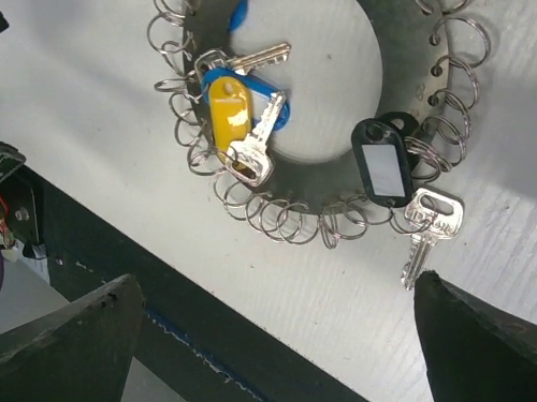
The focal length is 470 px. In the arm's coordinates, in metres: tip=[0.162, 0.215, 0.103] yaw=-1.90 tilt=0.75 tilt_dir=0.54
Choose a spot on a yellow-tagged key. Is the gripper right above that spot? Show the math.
Yellow-tagged key: at (231, 99)
Spot straight below the gripper: (381, 207)
Gap right in the picture ≈ -0.080 m
Gap up in the picture ≈ 0.041 m
Picture right, in the arm's axes = (cos(yaw), sin(yaw)) = (cos(-1.90), sin(-1.90)) = (-0.323, -0.946)
Picture up, in the arm's axes = (-sin(yaw), cos(yaw)) = (0.946, -0.323)
Move = gap right × picture right + gap up × picture up = -0.080 × (-0.323, -0.946) + 0.041 × (0.946, -0.323) = (0.065, 0.062) m
Goal = tip + move = (0.162, 0.215) + (0.065, 0.062) = (0.227, 0.277) m
Length of the move = √(0.065² + 0.062²) = 0.090 m
Lined up (within 0.02 m)? 0.090 ≥ 0.02, so no
